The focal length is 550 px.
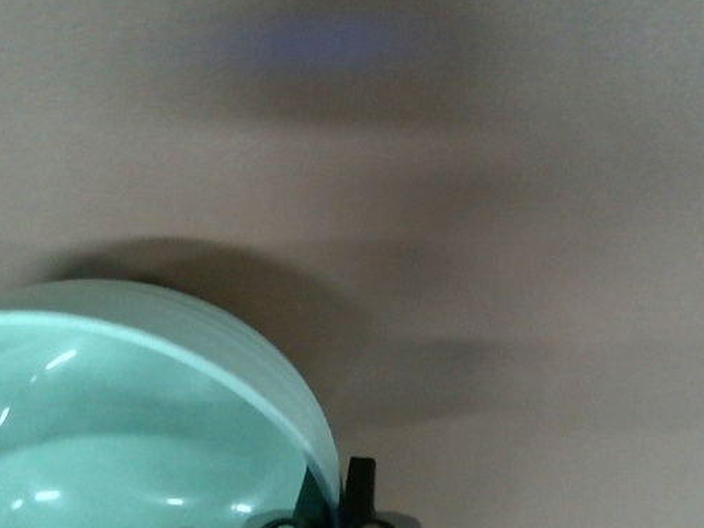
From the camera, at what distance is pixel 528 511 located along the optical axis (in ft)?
0.690

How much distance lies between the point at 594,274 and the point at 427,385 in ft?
0.209

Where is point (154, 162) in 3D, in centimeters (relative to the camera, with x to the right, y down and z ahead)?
(-5.2, -2.7, 15.0)

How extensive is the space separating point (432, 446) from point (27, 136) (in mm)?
158

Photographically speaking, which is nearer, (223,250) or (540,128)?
(540,128)

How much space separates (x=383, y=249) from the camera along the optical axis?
0.159m

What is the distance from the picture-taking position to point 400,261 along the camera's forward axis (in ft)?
0.527

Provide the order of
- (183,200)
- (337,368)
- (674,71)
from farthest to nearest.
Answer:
(337,368), (183,200), (674,71)

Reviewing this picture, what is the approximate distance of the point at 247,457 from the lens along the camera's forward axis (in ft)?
0.614

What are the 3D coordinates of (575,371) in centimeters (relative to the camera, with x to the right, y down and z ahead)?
(7.4, 3.6, 17.7)

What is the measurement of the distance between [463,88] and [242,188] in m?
0.064

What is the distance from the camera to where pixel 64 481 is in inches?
7.10

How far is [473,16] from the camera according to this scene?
13.0 centimetres

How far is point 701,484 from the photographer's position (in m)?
0.200

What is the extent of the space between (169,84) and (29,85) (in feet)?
0.115

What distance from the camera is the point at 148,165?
15.0 cm

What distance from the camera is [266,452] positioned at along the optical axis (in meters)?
0.186

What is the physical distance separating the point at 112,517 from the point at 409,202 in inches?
5.65

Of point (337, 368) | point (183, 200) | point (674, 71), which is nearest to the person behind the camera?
point (674, 71)

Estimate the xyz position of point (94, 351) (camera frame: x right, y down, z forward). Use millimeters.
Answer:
(-82, 28, 177)

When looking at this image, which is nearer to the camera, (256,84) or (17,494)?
(256,84)

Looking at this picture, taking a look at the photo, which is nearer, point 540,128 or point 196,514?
point 540,128

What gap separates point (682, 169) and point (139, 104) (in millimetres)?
143
